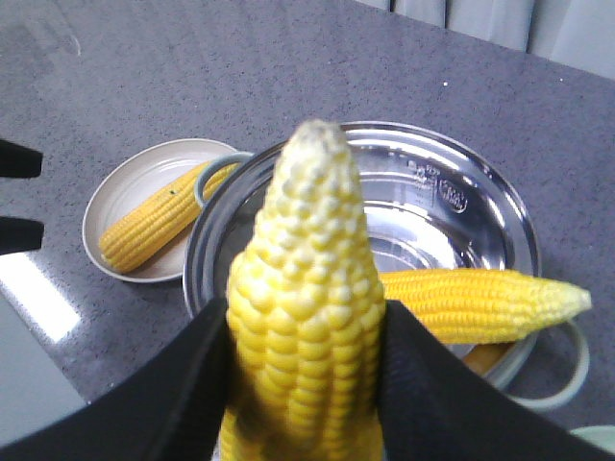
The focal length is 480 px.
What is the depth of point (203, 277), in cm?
34.1
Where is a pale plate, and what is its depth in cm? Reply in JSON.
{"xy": [155, 167], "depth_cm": 58.1}
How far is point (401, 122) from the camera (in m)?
0.589
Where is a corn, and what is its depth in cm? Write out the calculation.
Pixel: (475, 306)
Edge pixels: (485, 269), (485, 343)
Size in the image = 343 − 269 = 74 px
Actual size ≈ 4.0 cm
Distance from the camera = focal length × actual size ÷ size in the image = 480 × 4.0 ÷ 74 = 25.9 cm
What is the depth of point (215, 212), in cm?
37.0
